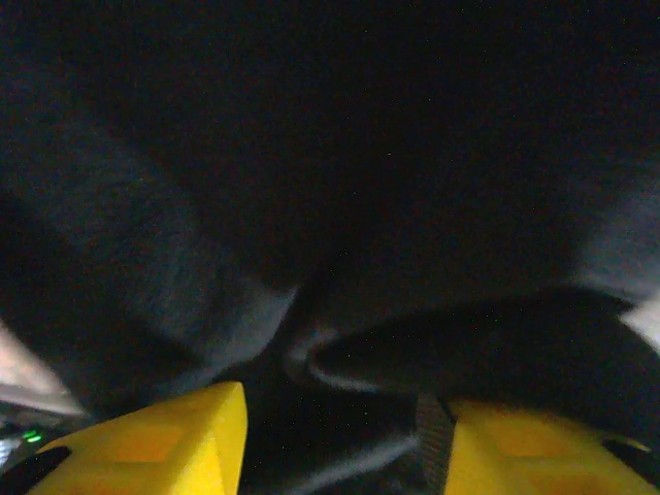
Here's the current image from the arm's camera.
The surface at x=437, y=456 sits 7.7 cm from the camera.
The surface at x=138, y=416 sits 7.3 cm from the camera.
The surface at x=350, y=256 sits 9.0 cm from the camera.
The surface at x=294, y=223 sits 9.3 cm from the camera.
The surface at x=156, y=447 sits 6.8 cm from the camera.
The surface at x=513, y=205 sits 6.9 cm from the camera.
